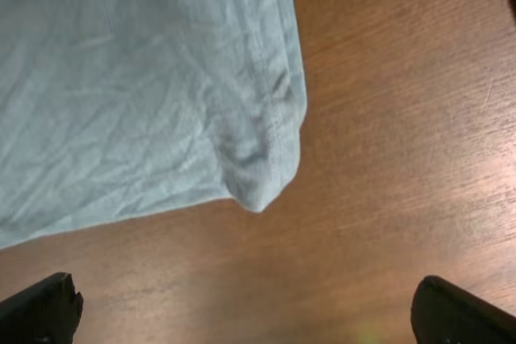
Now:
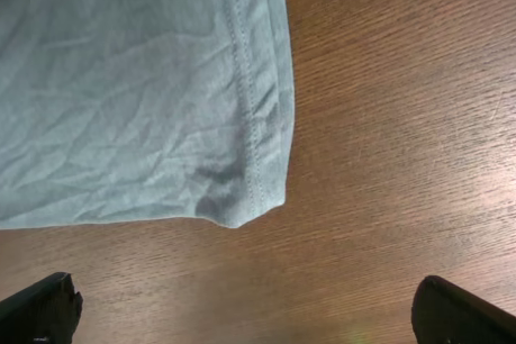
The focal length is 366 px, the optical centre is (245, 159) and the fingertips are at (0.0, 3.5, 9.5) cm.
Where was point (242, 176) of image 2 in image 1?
[265, 158]
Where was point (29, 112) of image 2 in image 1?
[66, 114]
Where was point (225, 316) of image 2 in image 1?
[235, 311]
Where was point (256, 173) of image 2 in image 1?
[279, 154]
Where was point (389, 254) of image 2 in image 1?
[393, 243]
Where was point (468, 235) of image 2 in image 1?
[468, 221]
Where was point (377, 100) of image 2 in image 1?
[374, 93]
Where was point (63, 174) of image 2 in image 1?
[101, 171]
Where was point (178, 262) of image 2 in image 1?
[189, 258]
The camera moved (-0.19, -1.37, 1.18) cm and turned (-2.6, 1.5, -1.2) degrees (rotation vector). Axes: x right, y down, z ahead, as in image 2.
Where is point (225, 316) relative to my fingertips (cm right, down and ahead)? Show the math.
In image 1: (235, 311)
Lens distortion: small
Without the rotation = (235, 311) rotated by (2.6, -1.5, 1.2) degrees = (223, 292)
Parallax in y = 292 - 316 = -24 px
Pixels from centre = 292 - 159 = 133 px
Depth = (focal length · move down - pixels from centre · move ahead) / parallax = (366 · (-1.37) - 133 · 1.18) / (-24) = (-501.42 - 156.94) / (-24) = -658.36 / (-24) = 27.4 cm
Right of the camera = (x - centre x) · depth / focal length = (225 - 245) · 27.4 / 366 = -1.5 cm
Down from the camera = (y - centre y) · depth / focal length = (316 - 159) · 27.4 / 366 = 11.8 cm
From the fingertips = (right, down, depth) - fingertips = (-1.5, 11.8, 27.4) - (0.0, 3.5, 9.5) = (-1.5, 8.3, 17.9) cm
Is that point where the fingertips would close? no
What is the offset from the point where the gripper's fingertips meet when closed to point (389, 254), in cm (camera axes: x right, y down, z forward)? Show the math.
In image 1: (393, 243)
Lens distortion: small
Without the rotation = (393, 243) rotated by (2.6, -1.5, 1.2) degrees = (379, 228)
Parallax in y = 228 - 254 = -26 px
Pixels from centre = 228 - 159 = 69 px
Depth = (focal length · move down - pixels from centre · move ahead) / parallax = (366 · (-1.37) - 69 · 1.18) / (-26) = (-501.42 - 81.42) / (-26) = -582.84 / (-26) = 22.4 cm
Right of the camera = (x - centre x) · depth / focal length = (389 - 245) · 22.4 / 366 = 8.8 cm
Down from the camera = (y - centre y) · depth / focal length = (254 - 159) · 22.4 / 366 = 5.8 cm
From the fingertips = (right, down, depth) - fingertips = (8.8, 5.8, 22.4) - (0.0, 3.5, 9.5) = (8.8, 2.3, 12.9) cm
Is that point where the fingertips would close? no
